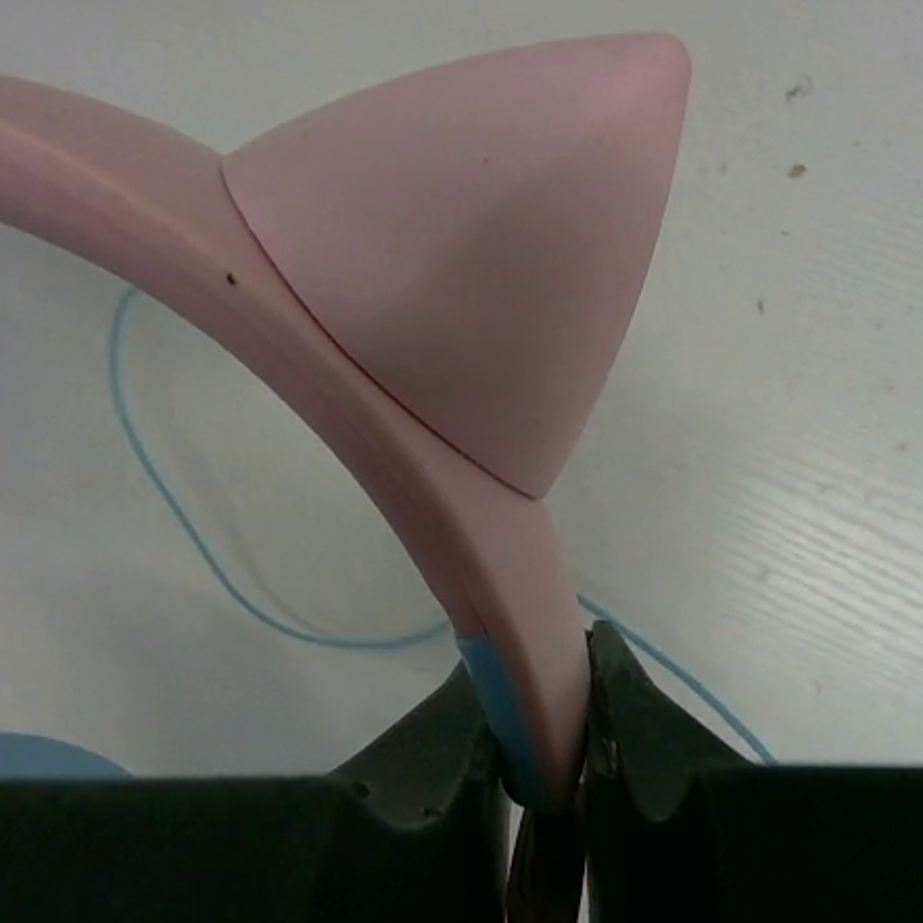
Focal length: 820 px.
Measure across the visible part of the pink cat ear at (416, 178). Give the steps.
Real span: about 4.0 cm
Edges: (295, 121), (640, 285)
Apparent span = sqrt((640 - 295)^2 + (285 - 121)^2) = 382 px
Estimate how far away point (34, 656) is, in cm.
32.2
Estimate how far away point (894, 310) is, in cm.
26.9
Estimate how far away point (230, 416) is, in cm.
30.8
